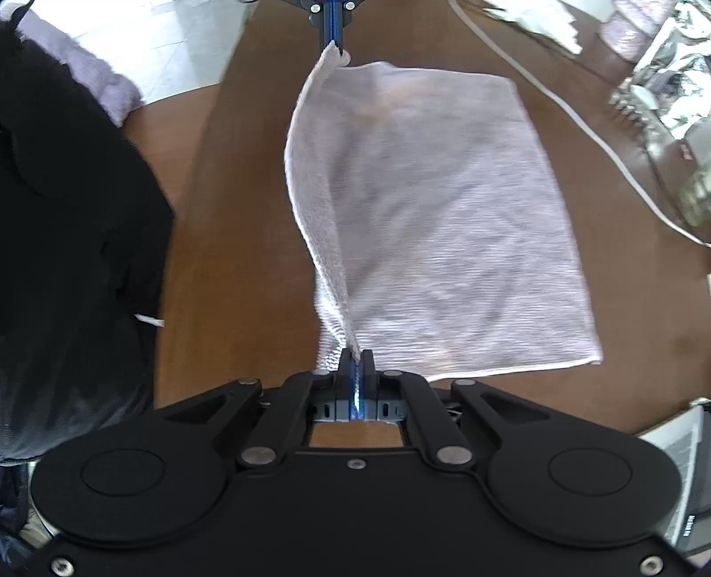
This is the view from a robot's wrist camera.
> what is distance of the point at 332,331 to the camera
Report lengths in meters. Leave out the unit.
0.211
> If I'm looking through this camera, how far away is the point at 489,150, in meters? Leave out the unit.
0.267
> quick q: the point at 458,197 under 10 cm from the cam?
no
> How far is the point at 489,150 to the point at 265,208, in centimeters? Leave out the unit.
20.3
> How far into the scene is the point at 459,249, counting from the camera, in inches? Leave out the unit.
9.3
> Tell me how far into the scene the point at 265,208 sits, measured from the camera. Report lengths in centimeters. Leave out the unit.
23.7
